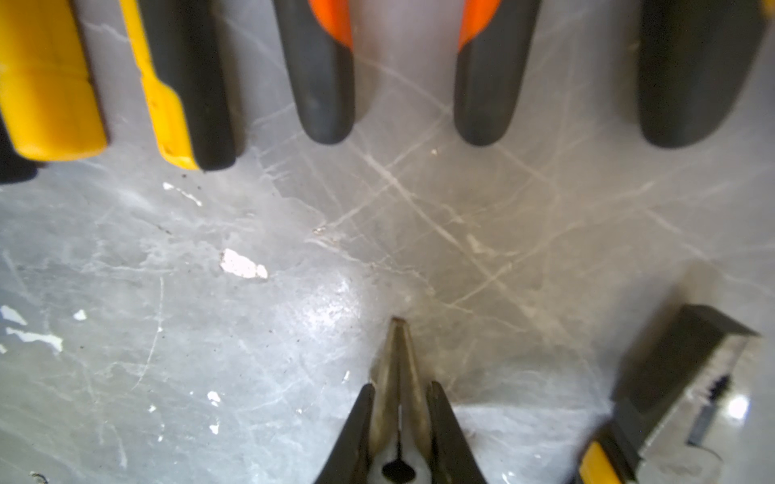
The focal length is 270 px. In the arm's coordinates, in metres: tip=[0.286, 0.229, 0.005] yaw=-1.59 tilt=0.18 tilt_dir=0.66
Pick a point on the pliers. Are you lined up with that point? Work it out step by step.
Pliers: pixel (418, 434)
Going straight down, the gripper lands at: (397, 398)
Gap right in the image ~ 0.008 m
Gap up in the image ~ 0.014 m (measured in the arm's xy plane; from this camera angle, the point appears below the landing spot)
Image right, in the arm's axes = (cos(yaw), sin(yaw)) = (cos(-1.59), sin(-1.59)) = (-0.019, -1.000)
Image up, in the arm's axes = (-sin(yaw), cos(yaw)) = (1.000, -0.019)
Move = gap right * image right + gap up * image up = 0.008 * (-0.019, -1.000) + 0.014 * (1.000, -0.019) = (0.014, -0.008) m
Goal = tip + move = (0.286, 0.229) + (0.014, -0.008) = (0.300, 0.221) m
Length of the move = sqrt(0.014**2 + (-0.008)**2) = 0.016 m
Lined up (within 0.02 m)? 0.016 < 0.02, so yes
